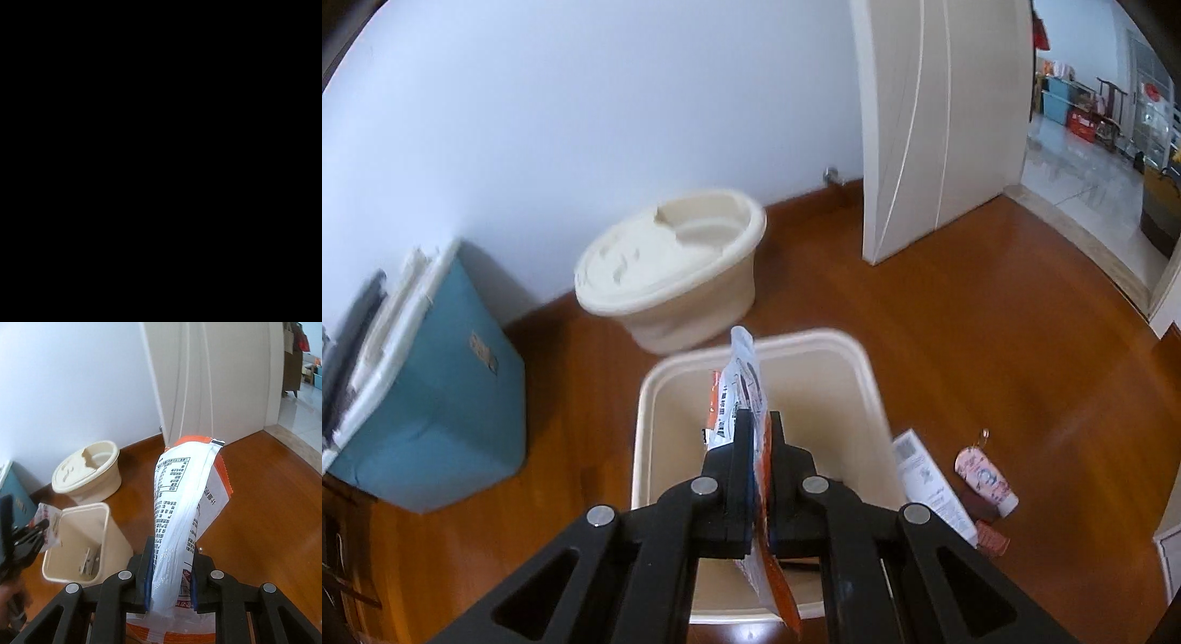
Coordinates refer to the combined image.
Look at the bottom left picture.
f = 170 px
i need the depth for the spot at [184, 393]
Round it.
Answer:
The spot at [184, 393] sits about 25 inches away.
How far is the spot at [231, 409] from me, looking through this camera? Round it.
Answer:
Estimated at 31 inches.
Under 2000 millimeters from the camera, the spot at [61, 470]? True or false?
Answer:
True.
